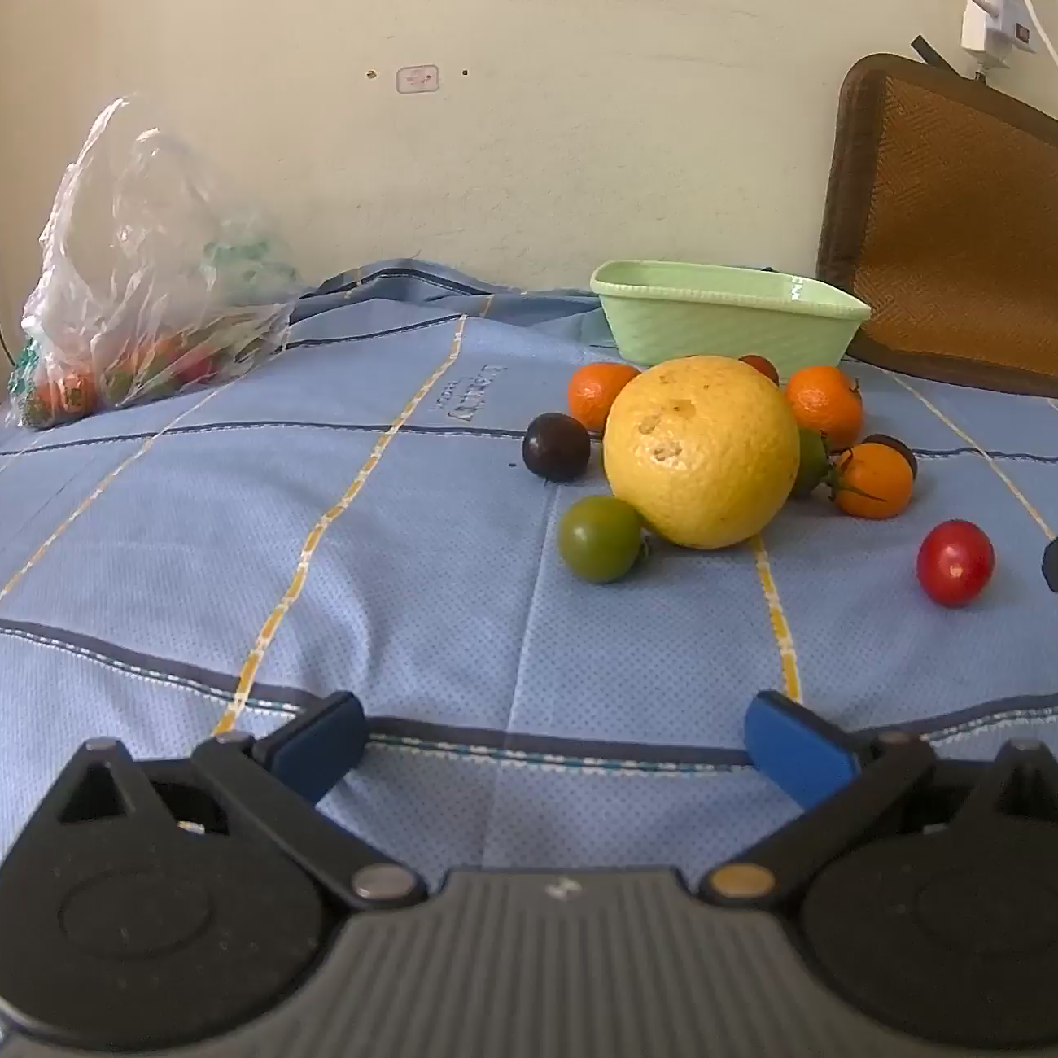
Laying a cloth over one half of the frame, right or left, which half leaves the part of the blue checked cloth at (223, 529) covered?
Left
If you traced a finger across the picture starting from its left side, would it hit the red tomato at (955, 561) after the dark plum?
Yes
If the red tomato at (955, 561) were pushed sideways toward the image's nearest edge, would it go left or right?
Right
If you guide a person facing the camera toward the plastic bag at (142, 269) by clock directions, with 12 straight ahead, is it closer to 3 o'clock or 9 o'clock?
3 o'clock
